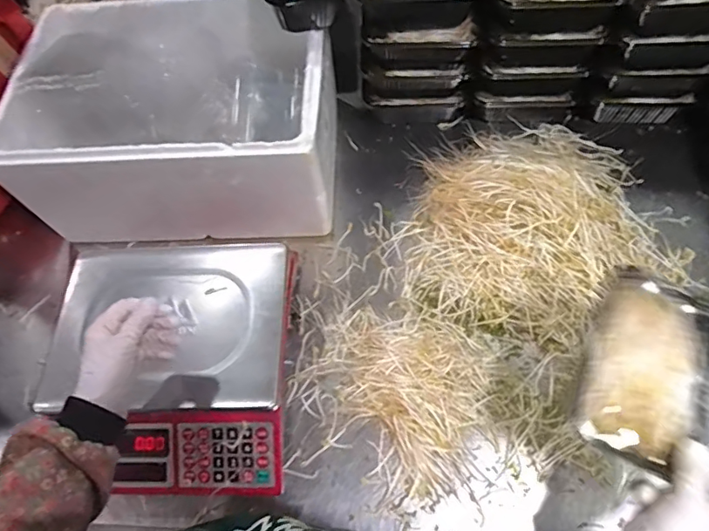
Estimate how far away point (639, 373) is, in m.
0.464
